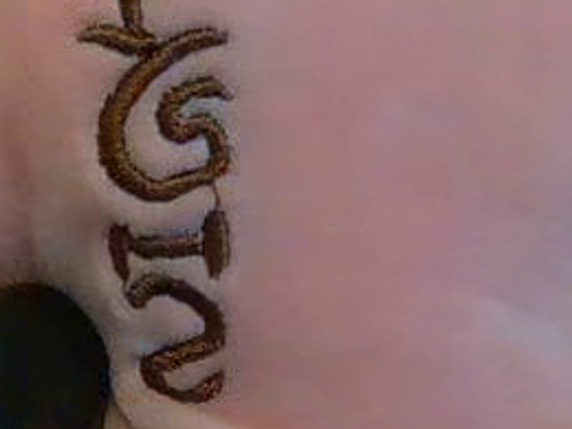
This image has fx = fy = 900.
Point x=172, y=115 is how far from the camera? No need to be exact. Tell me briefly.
Point x=172, y=115 lies at roughly 9 cm from the camera.
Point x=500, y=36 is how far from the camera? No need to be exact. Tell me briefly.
Point x=500, y=36 lies at roughly 10 cm from the camera.
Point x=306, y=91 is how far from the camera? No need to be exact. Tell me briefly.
Point x=306, y=91 lies at roughly 9 cm from the camera.
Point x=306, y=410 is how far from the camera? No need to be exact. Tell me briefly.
Point x=306, y=410 lies at roughly 8 cm from the camera.
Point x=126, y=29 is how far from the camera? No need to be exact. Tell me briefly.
Point x=126, y=29 lies at roughly 9 cm from the camera.
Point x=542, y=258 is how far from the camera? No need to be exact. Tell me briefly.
Point x=542, y=258 lies at roughly 9 cm from the camera.
